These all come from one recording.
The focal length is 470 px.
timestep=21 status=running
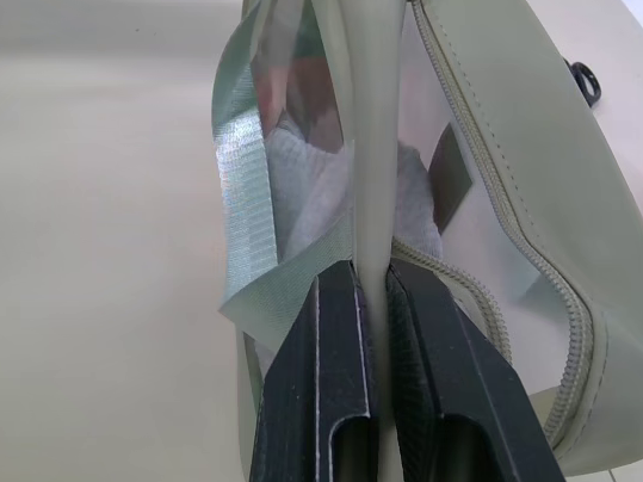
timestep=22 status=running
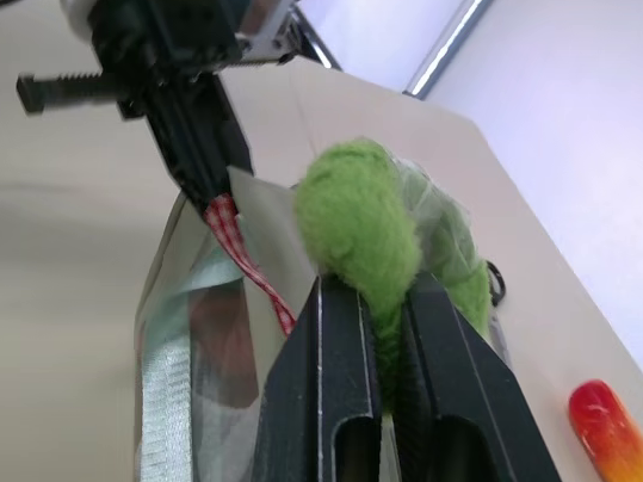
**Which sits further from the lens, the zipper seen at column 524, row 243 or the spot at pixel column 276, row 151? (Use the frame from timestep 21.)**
the spot at pixel column 276, row 151

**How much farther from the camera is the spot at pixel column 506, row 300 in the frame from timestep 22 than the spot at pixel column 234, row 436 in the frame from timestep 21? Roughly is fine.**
32 cm

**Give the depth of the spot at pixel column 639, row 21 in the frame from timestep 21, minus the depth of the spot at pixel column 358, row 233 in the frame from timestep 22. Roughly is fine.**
54 cm

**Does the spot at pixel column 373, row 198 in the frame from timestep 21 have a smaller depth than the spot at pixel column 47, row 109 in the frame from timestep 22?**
yes

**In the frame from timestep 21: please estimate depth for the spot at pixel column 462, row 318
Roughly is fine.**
7 cm

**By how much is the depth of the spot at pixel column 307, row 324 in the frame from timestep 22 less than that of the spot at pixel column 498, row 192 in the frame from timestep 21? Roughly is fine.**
4 cm

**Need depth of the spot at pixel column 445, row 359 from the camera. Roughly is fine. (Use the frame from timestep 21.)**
6 cm

